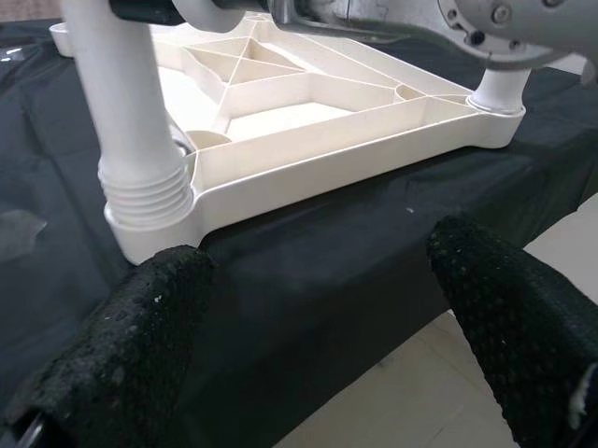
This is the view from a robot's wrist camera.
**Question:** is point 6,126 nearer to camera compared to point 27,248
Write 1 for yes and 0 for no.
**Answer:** 0

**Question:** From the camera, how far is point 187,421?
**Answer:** It's about 22.2 cm away.

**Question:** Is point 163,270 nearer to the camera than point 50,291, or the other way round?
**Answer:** Point 163,270, I think.

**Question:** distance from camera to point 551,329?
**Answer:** Its depth is about 6.2 cm.

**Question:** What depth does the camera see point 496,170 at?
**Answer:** I'd estimate 36.9 cm.

